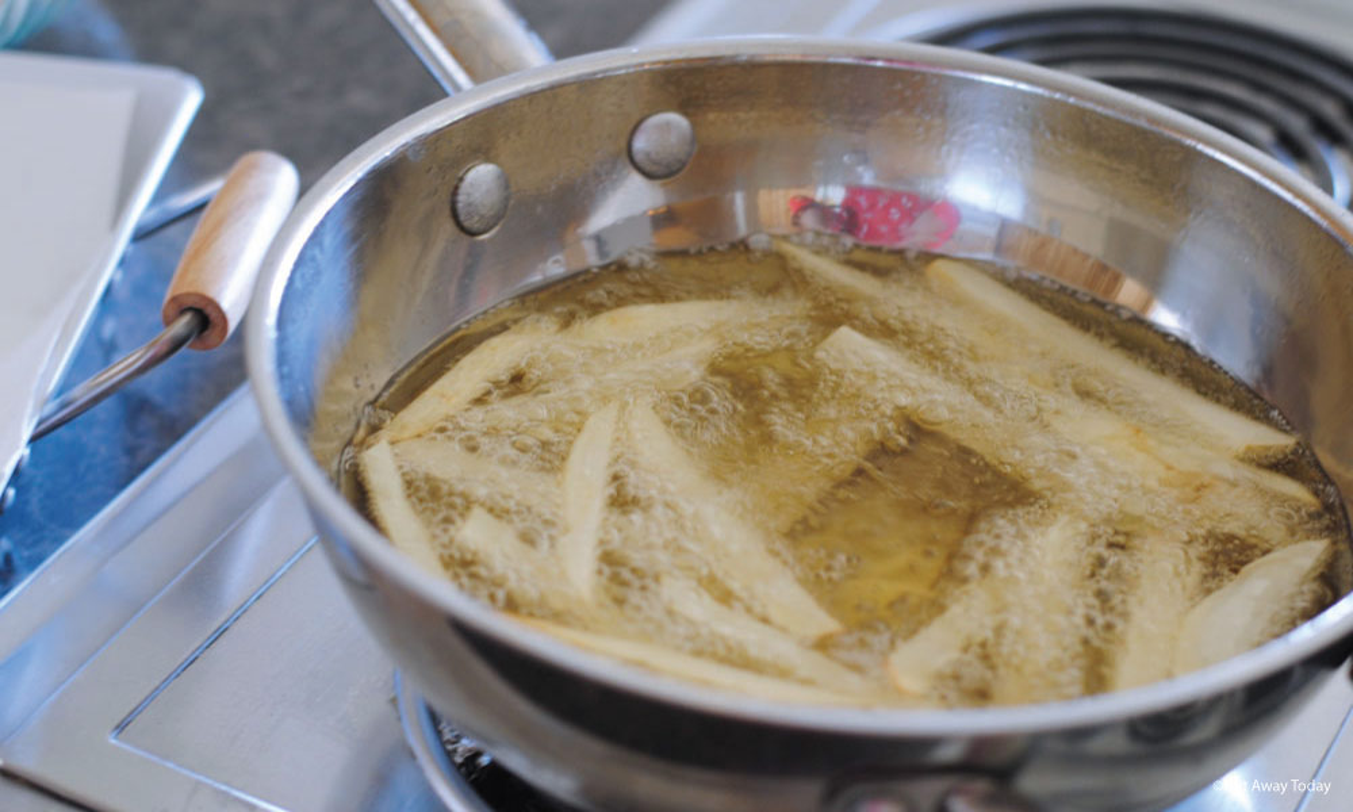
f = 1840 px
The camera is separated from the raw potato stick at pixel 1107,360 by 394 mm.
